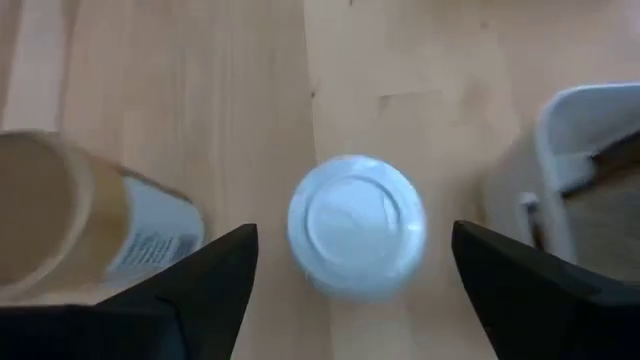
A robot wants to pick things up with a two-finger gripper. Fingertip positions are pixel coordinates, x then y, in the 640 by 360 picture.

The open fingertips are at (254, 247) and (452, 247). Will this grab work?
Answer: Yes

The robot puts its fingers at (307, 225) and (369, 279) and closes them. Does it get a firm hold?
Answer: No

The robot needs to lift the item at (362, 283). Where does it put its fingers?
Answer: [[276, 199], [431, 272]]

